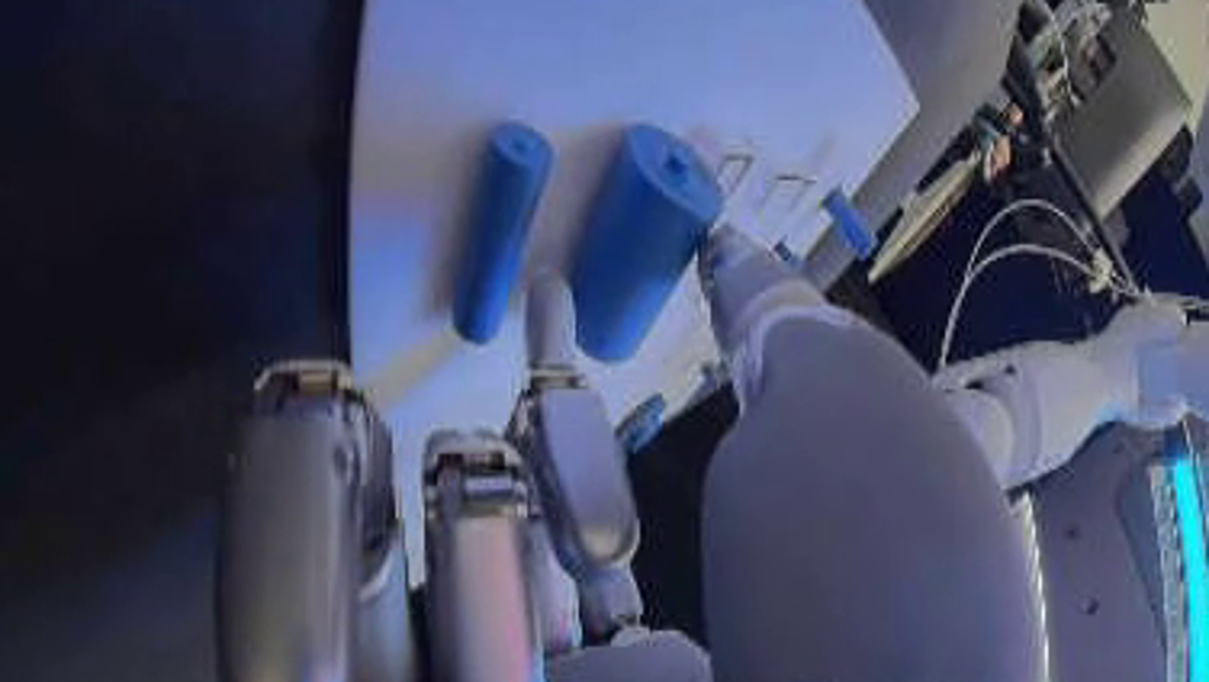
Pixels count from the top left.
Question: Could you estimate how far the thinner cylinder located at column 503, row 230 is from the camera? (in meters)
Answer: The thinner cylinder located at column 503, row 230 sits about 0.091 m away.

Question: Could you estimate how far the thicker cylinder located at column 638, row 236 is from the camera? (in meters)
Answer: The thicker cylinder located at column 638, row 236 sits about 0.124 m away.

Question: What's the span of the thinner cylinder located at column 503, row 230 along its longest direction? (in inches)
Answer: Approximately 1.9 in.

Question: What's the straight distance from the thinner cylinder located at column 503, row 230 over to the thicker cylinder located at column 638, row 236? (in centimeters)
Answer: The distance is about 4.5 cm.

